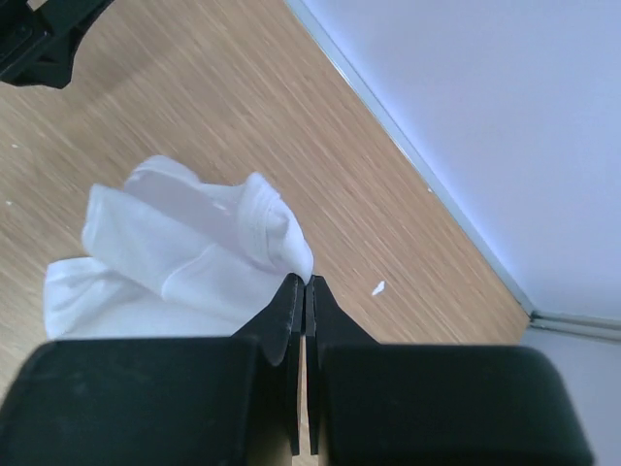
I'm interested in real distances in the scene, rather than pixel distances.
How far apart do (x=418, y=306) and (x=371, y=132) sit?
281 mm

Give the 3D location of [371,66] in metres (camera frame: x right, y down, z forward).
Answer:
(0.088, -0.248, 0.565)

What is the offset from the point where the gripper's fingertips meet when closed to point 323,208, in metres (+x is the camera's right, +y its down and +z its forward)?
(0.019, -0.052, 0.389)

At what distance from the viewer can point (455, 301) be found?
63.3 cm

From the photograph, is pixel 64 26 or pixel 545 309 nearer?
pixel 64 26

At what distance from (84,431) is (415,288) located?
1.975ft

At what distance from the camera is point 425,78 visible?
52.2 centimetres

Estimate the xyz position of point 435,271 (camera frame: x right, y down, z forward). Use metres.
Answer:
(0.201, 0.063, 0.618)

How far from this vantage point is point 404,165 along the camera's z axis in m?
0.60

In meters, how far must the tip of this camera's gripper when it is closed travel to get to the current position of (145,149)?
0.37

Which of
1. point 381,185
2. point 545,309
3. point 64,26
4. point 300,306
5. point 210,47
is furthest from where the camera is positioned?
point 545,309

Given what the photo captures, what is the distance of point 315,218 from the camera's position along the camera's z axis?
1.745ft

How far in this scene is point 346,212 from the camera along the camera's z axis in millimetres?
554

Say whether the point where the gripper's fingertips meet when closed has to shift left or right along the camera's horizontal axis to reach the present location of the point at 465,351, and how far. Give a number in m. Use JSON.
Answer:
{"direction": "right", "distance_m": 0.017}

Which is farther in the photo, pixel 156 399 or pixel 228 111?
pixel 228 111

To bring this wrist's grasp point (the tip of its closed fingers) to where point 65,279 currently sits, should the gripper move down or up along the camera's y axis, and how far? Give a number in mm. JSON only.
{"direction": "down", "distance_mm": 31}

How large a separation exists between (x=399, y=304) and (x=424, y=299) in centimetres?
5.1

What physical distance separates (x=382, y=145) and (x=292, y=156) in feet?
0.51

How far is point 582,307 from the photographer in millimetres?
653

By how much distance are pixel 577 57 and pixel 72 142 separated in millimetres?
544

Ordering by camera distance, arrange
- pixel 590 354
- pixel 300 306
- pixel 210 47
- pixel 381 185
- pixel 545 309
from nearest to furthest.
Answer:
pixel 300 306 < pixel 210 47 < pixel 381 185 < pixel 590 354 < pixel 545 309

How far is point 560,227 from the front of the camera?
22.07 inches

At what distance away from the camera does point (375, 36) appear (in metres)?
0.52

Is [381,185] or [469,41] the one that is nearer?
[469,41]

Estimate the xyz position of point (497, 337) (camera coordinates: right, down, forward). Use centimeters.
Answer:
(32.9, 18.6, 66.9)

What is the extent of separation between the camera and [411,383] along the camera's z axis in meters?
0.03

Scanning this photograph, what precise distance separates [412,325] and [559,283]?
280 mm
